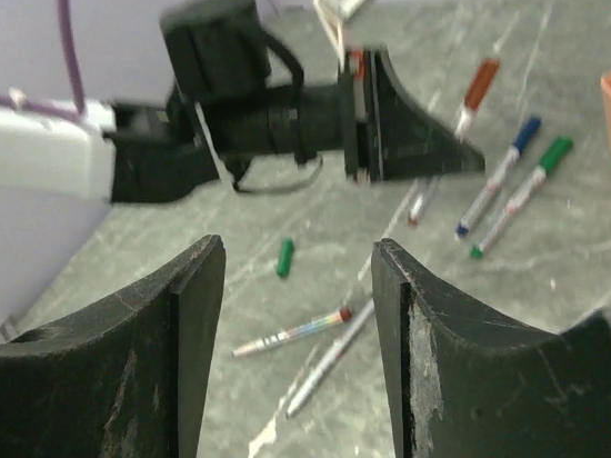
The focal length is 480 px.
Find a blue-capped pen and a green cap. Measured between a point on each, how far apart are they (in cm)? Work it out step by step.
Blue-capped pen: at (529, 129), depth ≈ 46.1 cm
Green cap: at (562, 146), depth ≈ 43.1 cm
Gap in the image plane ≈ 2.5 cm
Depth gap = 46.1 - 43.1 = 3.0 cm
Distance = √(gap in the image plane² + depth gap²) = √(2.5² + 3.0²) = 3.9 cm
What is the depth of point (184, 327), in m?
0.102
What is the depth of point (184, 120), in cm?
34.9
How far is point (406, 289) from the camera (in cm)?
9.6
